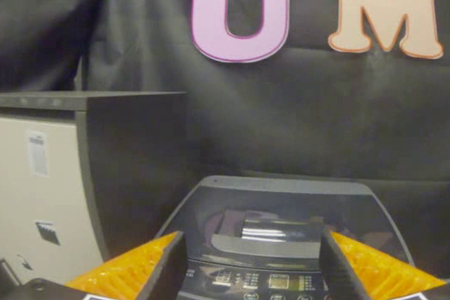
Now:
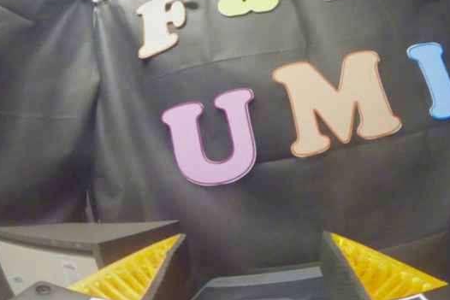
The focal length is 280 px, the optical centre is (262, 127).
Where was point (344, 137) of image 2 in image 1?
[386, 44]
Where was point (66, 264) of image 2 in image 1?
[33, 136]
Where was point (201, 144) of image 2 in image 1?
[226, 14]
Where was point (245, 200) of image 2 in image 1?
[261, 87]
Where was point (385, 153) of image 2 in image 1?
[419, 78]
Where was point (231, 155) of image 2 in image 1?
[258, 31]
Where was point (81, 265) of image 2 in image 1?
[54, 137]
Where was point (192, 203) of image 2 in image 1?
[200, 80]
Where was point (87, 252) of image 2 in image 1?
[67, 114]
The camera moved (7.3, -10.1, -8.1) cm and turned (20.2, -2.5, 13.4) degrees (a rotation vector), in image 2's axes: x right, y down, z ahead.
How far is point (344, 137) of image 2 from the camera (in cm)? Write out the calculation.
Same point in image 1: (386, 44)
Lens distortion: too large to triangulate
Estimated depth ≈ 75.1 cm
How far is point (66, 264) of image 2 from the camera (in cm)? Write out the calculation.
Same point in image 1: (33, 136)
Lens distortion: too large to triangulate
Estimated depth ≈ 31.3 cm
